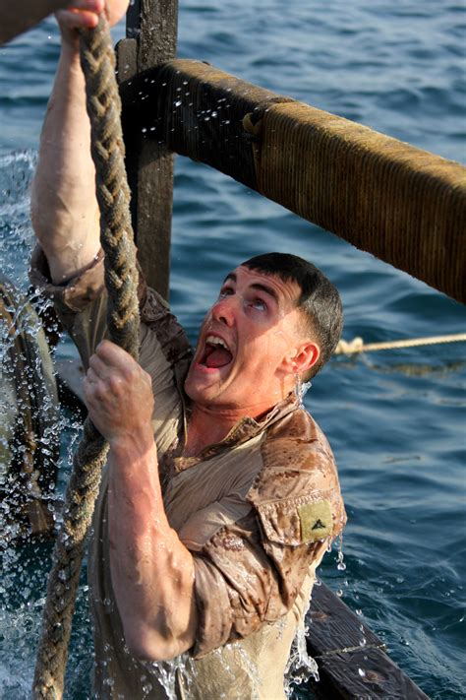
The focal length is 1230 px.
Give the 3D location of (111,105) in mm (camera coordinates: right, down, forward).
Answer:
(-214, -429, 2158)

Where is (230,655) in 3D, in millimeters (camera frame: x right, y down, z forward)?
(-6, 684, 2752)

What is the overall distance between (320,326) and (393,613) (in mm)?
1773

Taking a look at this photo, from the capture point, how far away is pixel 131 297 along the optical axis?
2326 mm

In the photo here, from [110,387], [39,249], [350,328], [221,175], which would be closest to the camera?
[110,387]

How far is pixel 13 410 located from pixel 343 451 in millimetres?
2086

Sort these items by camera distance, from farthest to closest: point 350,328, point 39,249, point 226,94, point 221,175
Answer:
1. point 221,175
2. point 350,328
3. point 226,94
4. point 39,249

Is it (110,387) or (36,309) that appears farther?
(36,309)

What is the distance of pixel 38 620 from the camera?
3.92 m

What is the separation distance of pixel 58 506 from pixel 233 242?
388 centimetres

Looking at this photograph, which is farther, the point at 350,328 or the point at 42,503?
the point at 350,328

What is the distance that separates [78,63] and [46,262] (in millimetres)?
605

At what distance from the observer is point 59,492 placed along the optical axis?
454 cm

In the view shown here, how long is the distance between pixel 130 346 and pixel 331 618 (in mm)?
1697

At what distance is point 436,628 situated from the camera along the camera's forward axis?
432 centimetres

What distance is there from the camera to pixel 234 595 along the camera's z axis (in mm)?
2438

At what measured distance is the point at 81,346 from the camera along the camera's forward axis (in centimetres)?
302

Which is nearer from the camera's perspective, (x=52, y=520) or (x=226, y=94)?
(x=226, y=94)

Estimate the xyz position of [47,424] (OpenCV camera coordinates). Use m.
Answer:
(-0.65, 0.26, 4.28)

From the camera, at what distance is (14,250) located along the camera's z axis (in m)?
5.71

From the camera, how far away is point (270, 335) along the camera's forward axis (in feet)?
9.37

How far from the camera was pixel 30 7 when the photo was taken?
206cm

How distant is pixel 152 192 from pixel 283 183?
3.00 feet
